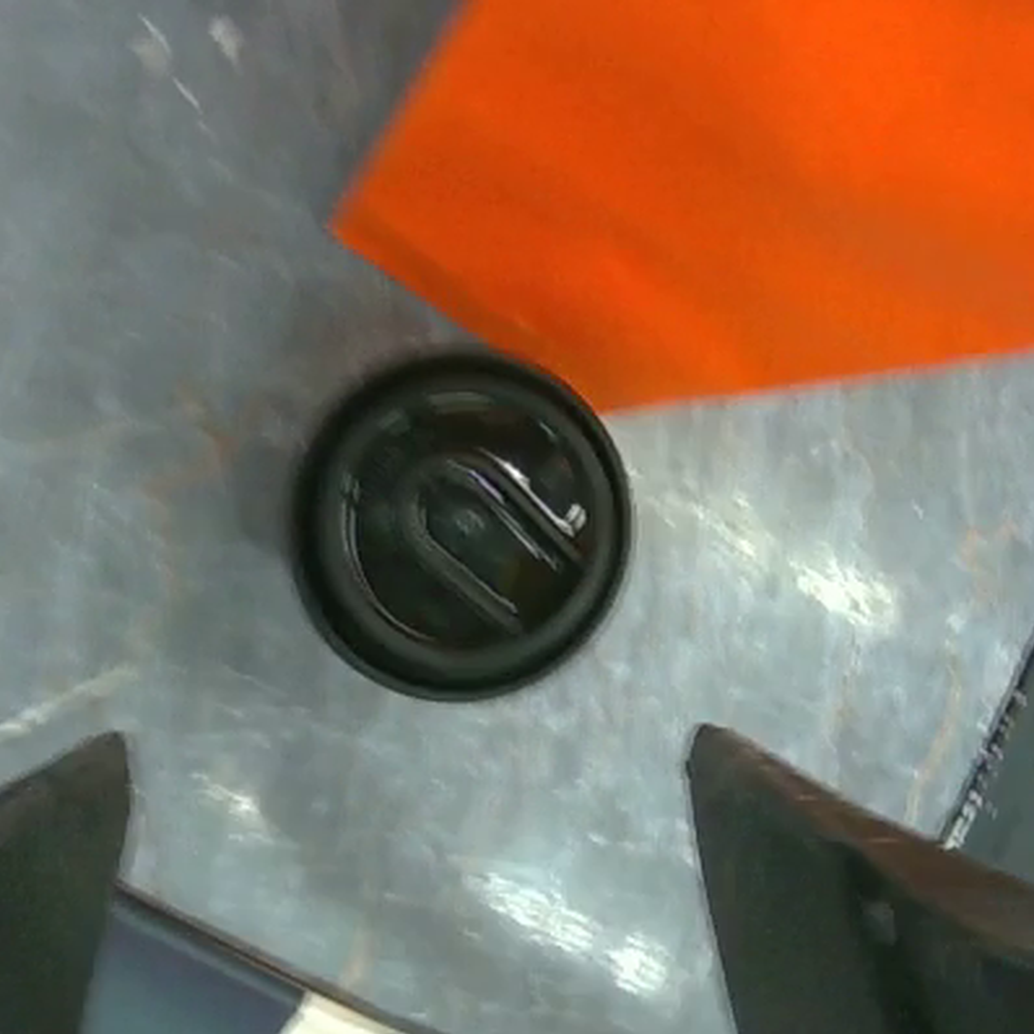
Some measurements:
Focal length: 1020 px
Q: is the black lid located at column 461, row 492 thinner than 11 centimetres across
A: yes
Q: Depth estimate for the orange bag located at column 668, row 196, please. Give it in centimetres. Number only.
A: 19.3
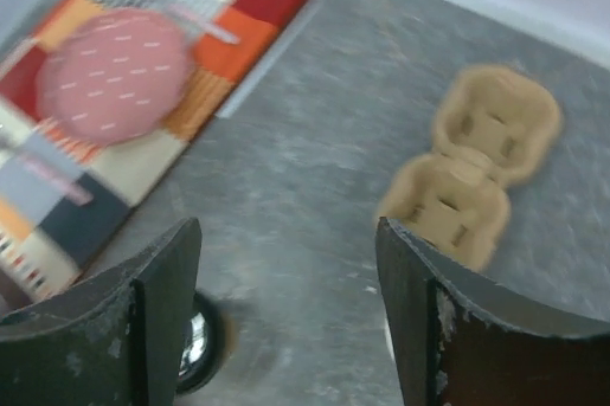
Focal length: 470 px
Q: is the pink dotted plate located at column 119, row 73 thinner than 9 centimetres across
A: no
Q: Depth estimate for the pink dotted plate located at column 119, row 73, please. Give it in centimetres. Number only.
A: 58.9
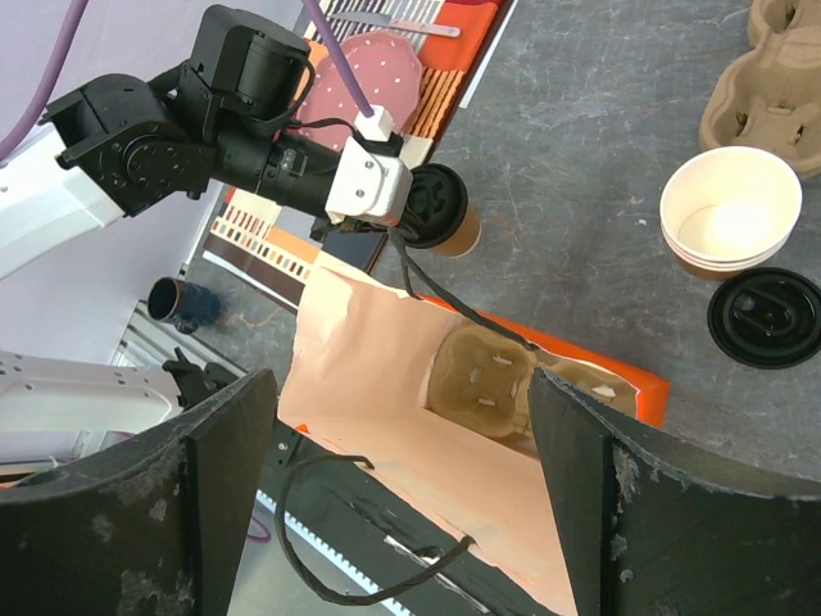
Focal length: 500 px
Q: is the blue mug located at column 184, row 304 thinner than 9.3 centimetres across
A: yes
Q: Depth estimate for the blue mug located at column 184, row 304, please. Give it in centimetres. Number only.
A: 68.1
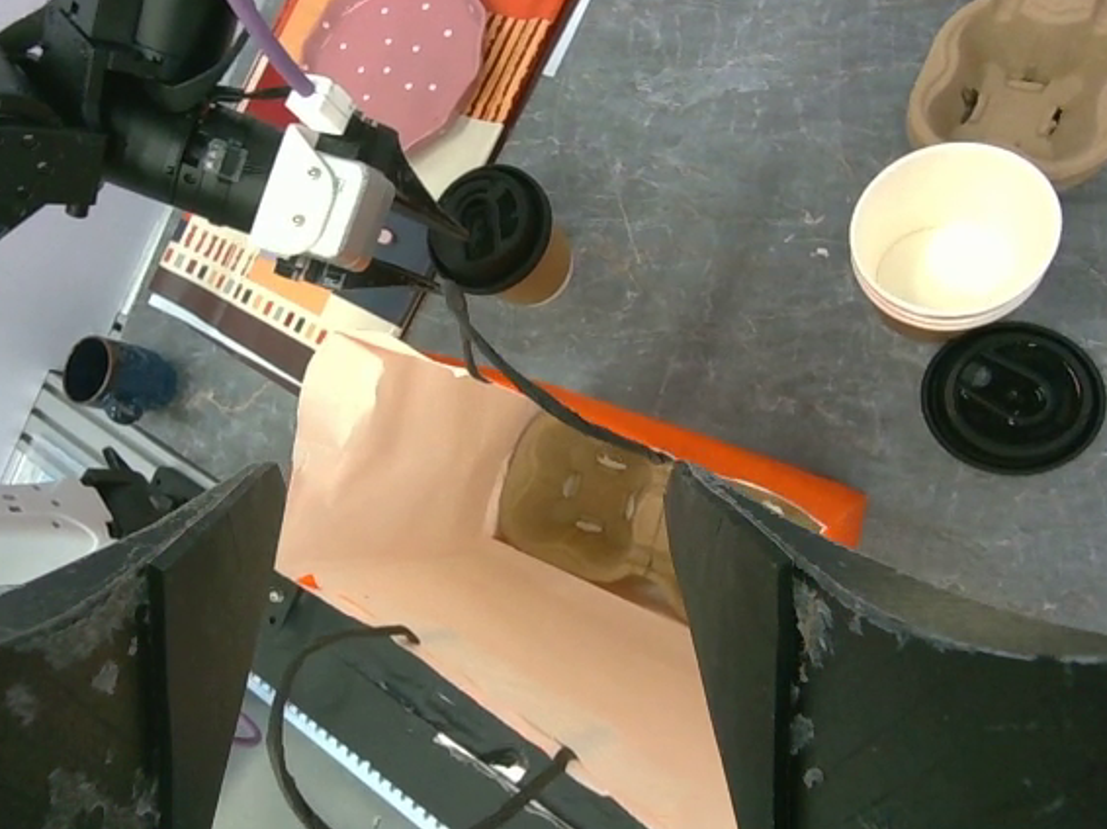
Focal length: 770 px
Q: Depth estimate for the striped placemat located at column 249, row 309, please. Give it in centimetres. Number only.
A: 71.0
